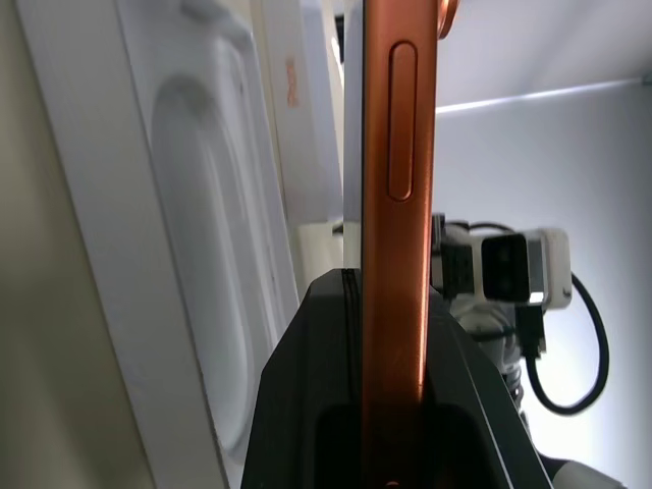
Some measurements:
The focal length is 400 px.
Looking through the camera, point (420, 428) is about 0.059 meters away.
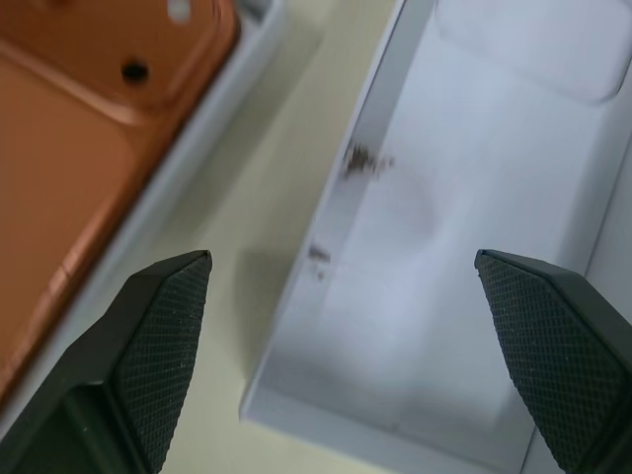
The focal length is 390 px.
Looking through the camera, point (147, 307) is about 0.066 meters away.
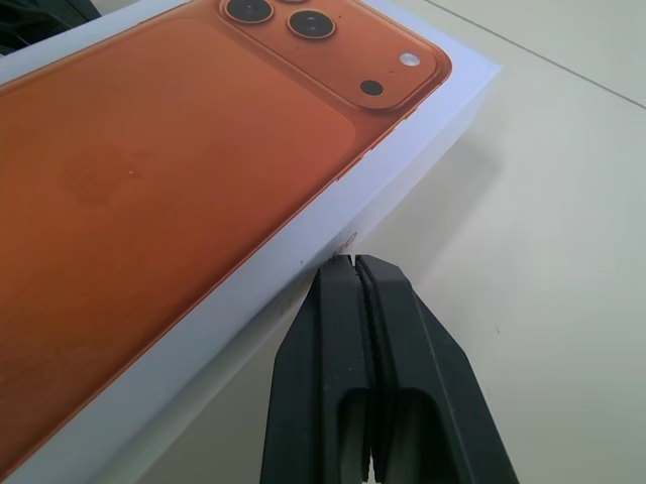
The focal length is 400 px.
Looking through the camera, point (21, 232) is about 0.080 meters away.
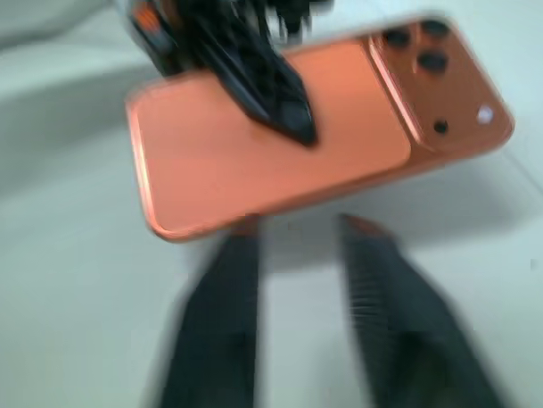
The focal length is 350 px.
Looking through the camera, point (327, 144) is about 0.146 meters away.
